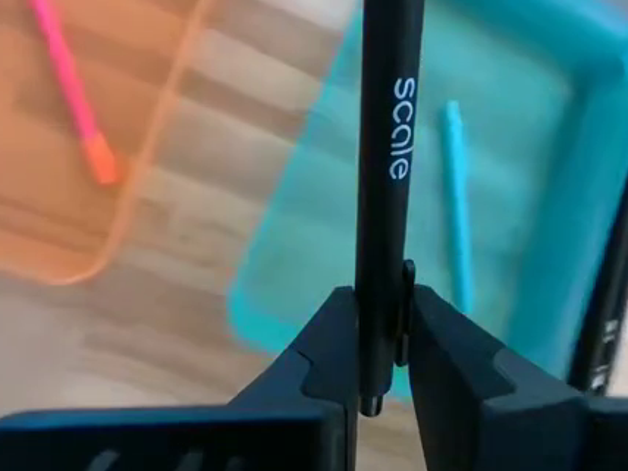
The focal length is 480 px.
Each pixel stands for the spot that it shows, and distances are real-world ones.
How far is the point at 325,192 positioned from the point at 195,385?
0.450 ft

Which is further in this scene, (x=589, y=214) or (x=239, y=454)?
(x=589, y=214)

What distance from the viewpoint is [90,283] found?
0.268m

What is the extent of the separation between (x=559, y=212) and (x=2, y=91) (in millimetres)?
351

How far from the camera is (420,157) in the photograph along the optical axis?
314 mm

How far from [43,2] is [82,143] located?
7.8cm

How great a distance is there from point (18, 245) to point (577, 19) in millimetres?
359

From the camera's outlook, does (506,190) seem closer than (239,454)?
No

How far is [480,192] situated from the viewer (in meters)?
0.324

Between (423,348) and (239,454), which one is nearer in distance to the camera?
(239,454)

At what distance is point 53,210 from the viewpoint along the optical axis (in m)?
0.265

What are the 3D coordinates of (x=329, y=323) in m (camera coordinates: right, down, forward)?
(0.003, 0.016, 0.085)

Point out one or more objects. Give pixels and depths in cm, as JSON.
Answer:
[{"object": "pink pencil", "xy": [62, 72], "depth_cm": 26.2}, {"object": "black pen", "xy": [385, 138], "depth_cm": 8.7}, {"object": "teal pen", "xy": [455, 210], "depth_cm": 31.5}, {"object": "teal bin", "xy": [523, 184], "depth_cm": 33.2}]

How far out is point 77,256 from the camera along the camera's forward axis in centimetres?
26.7

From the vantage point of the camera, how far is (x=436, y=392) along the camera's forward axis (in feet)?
0.262

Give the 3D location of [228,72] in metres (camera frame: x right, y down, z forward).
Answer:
(-0.051, -0.098, 0.288)

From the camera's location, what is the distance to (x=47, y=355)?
0.262 metres

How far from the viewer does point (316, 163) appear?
299mm
